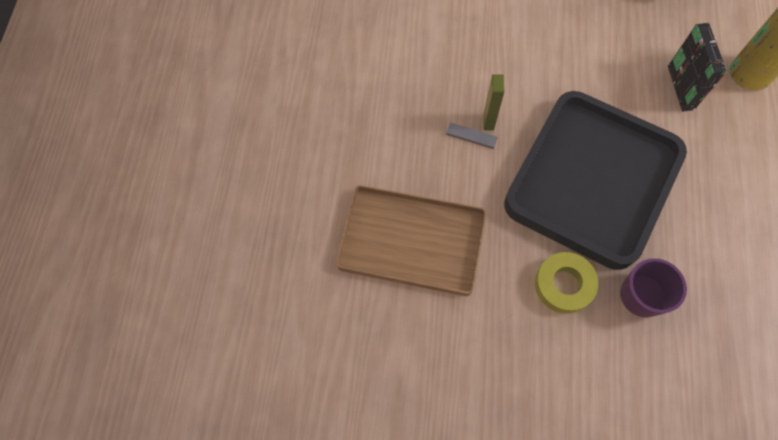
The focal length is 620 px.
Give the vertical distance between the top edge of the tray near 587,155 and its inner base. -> Approximately 0.6 inches
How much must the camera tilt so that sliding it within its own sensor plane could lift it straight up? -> Approximately 70°
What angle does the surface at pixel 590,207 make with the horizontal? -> Approximately 0°
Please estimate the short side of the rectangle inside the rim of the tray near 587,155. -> Approximately 5.7 inches
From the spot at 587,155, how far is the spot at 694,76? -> Approximately 6.0 inches
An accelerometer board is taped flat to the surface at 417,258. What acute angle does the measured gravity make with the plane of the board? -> Approximately 90°
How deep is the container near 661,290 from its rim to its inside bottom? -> Approximately 1.7 inches
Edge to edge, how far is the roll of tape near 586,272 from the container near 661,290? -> Approximately 1.1 inches
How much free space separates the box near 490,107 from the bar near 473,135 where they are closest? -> Approximately 0.2 inches
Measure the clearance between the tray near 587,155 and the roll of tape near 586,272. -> Approximately 0.4 inches
